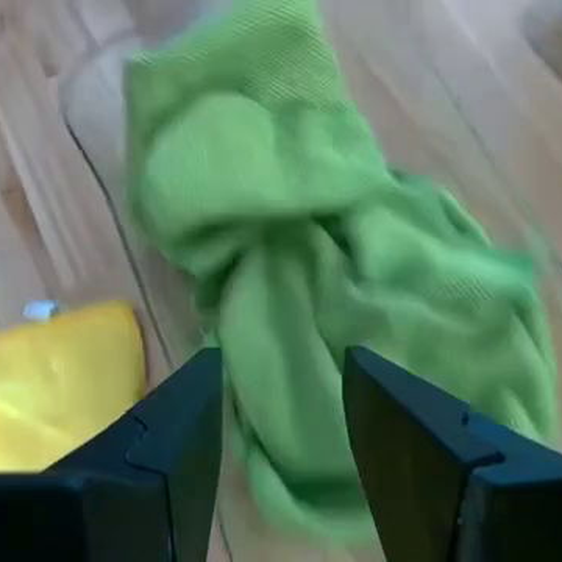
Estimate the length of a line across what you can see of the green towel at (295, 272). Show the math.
Actual size ≈ 13.4 cm
Endpoints: (203, 312), (458, 204)
Apparent size = √((458 − 203)² + (312 − 204)²) = 277 px
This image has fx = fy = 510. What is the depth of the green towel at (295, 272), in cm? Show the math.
Distance from the camera = focal length × actual size / apparent size = 510 × 13.4 / 277 = 24.7 cm
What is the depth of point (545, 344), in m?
0.22
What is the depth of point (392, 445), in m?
0.08
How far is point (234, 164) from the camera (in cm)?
21.7
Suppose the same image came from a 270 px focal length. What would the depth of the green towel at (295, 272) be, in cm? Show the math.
Distance from the camera = focal length × actual size / apparent size = 270 × 13.4 / 277 = 13.1 cm
